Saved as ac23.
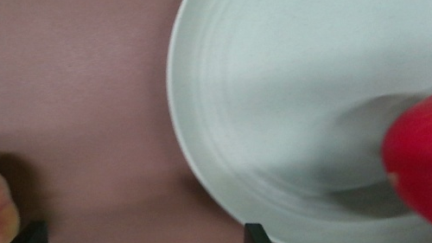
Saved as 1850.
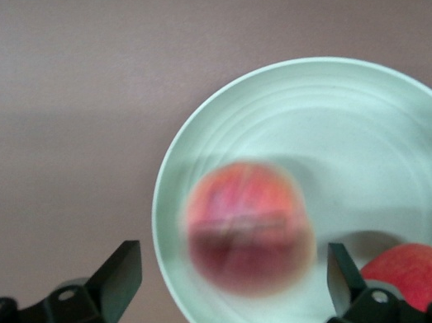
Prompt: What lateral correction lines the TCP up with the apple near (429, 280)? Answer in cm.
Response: right 10.4 cm

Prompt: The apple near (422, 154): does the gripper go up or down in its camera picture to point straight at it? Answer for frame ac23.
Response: up

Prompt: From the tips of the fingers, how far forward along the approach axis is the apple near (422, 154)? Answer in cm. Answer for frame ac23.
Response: 0.9 cm

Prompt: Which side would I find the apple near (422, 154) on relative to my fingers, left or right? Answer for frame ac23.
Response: right

